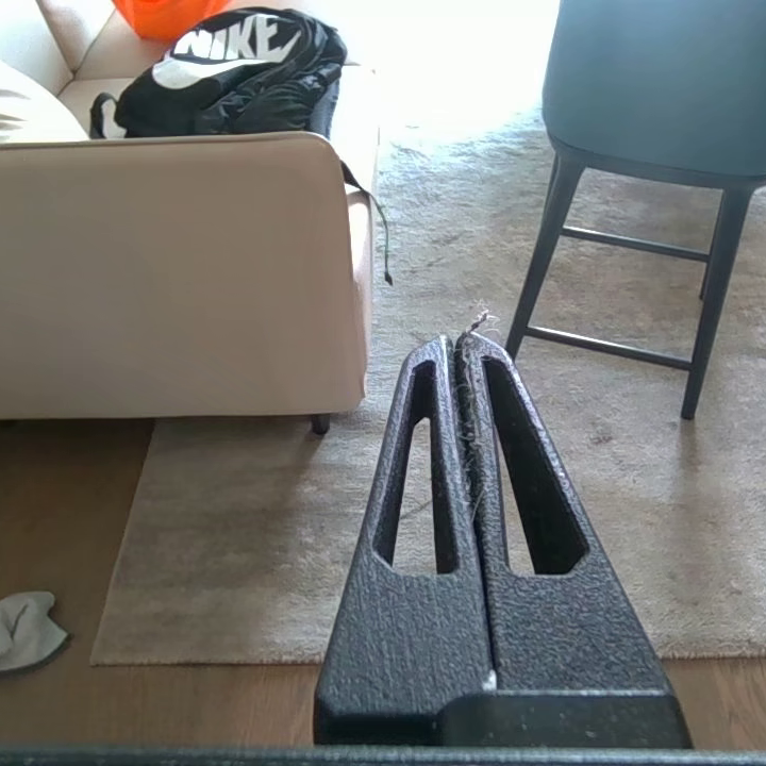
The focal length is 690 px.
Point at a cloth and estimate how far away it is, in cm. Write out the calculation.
Location: (17, 634)
Endpoints: (0, 602), (24, 670)
Apparent size = sqrt((24 - 0)^2 + (670 - 602)^2) = 72 px
Real size: about 11.7 cm
Distance from the camera = focal length * real size / apparent size = 690 * 11.7 / 72 = 112.1 cm
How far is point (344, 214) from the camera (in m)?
0.910
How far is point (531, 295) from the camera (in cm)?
129.4
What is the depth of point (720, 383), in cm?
140.6
